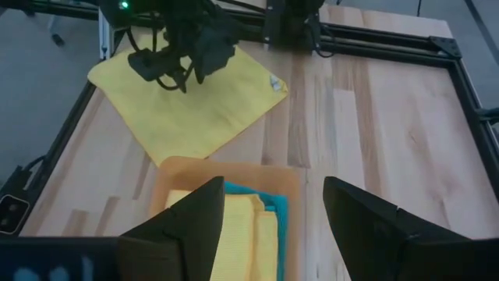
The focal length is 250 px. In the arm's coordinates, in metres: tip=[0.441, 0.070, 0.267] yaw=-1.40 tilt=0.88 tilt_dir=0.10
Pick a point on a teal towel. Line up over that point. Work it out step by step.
Teal towel: at (274, 201)
Going straight down, the gripper lands at: (241, 250)
Offset right in the picture ≈ 0.046 m
Offset up in the picture ≈ 0.064 m
Picture right, in the arm's axes = (cos(yaw), sin(yaw)) = (cos(-1.40), sin(-1.40)) = (0.170, -0.985)
Picture up, in the arm's axes = (-sin(yaw), cos(yaw)) = (0.985, 0.170)
Move = offset right * picture right + offset up * picture up = 0.046 * (0.170, -0.985) + 0.064 * (0.985, 0.170) = (0.071, -0.034) m
Goal = tip + move = (0.441, 0.070) + (0.071, -0.034) = (0.512, 0.036) m
Length of the move = sqrt(0.071^2 + (-0.034)^2) = 0.079 m
Lined up before moving (within 0.02 m)? 0.079 >= 0.02, so no
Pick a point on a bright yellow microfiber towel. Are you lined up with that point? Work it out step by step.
Bright yellow microfiber towel: at (182, 124)
Going straight down, the gripper lands at: (241, 250)
Offset right in the picture ≈ -0.105 m
Offset up in the picture ≈ 0.206 m
Picture right, in the arm's axes = (cos(yaw), sin(yaw)) = (cos(-1.40), sin(-1.40)) = (0.170, -0.985)
Picture up, in the arm's axes = (-sin(yaw), cos(yaw)) = (0.985, 0.170)
Move = offset right * picture right + offset up * picture up = -0.105 * (0.170, -0.985) + 0.206 * (0.985, 0.170) = (0.185, 0.138) m
Goal = tip + move = (0.441, 0.070) + (0.185, 0.138) = (0.626, 0.208) m
Length of the move = sqrt(0.185^2 + 0.138^2) = 0.231 m
Lined up (within 0.02 m)? 0.231 >= 0.02, so no
